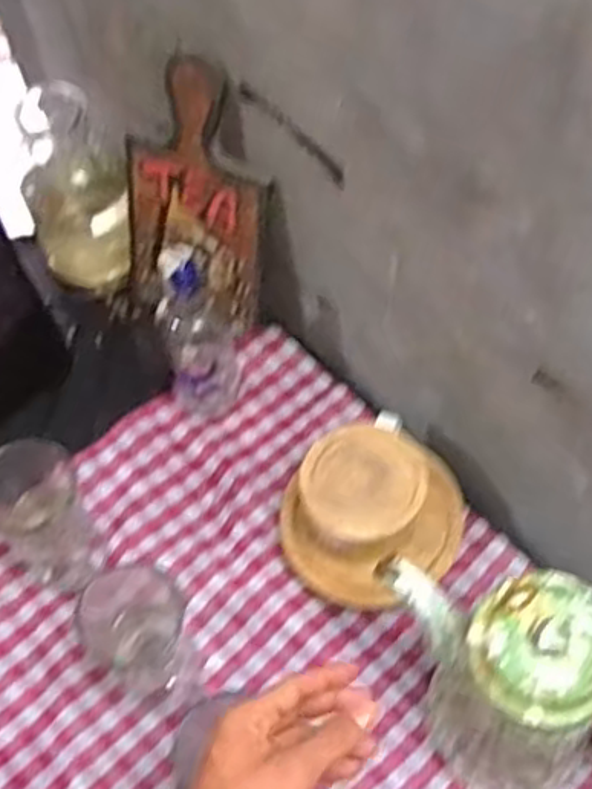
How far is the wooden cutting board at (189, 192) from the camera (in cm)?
81.7
